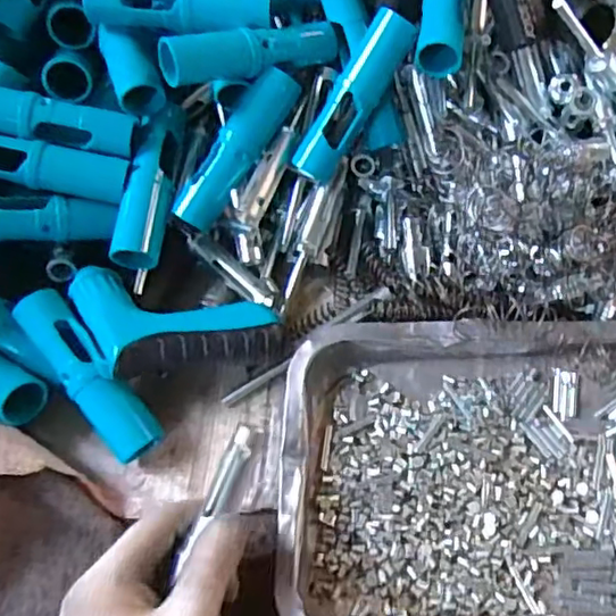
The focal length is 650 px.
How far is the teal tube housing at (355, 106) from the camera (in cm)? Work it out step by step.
Endpoints: (402, 16), (306, 177)
Actual size: about 12.7 cm
Apparent size = sqrt((402 - 306)^2 + (177 - 16)^2) = 187 px
Depth = focal length * actual size / apparent size = 650 * 12.7 / 187 = 44.1 cm
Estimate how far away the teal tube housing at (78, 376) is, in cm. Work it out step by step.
Endpoints: (26, 297), (145, 451)
Actual size: about 12.1 cm
Apparent size = sqrt((145 - 26)^2 + (451 - 297)^2) = 195 px
Depth = focal length * actual size / apparent size = 650 * 12.1 / 195 = 40.3 cm
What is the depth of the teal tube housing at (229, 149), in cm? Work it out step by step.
Endpoints: (287, 73), (186, 225)
Actual size: about 12.6 cm
Apparent size = sqrt((287 - 186)^2 + (225 - 73)^2) = 182 px
Depth = focal length * actual size / apparent size = 650 * 12.6 / 182 = 45.0 cm
